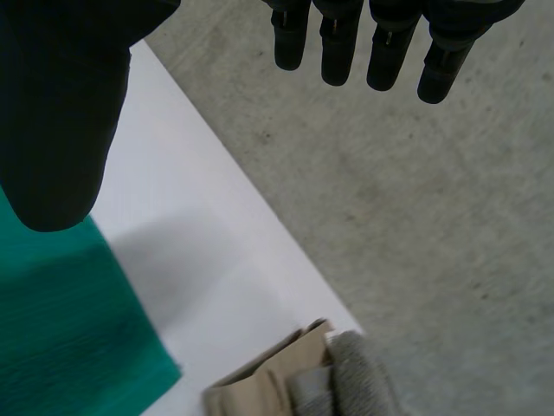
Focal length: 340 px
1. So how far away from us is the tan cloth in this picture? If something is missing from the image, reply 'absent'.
Roughly 26.2cm
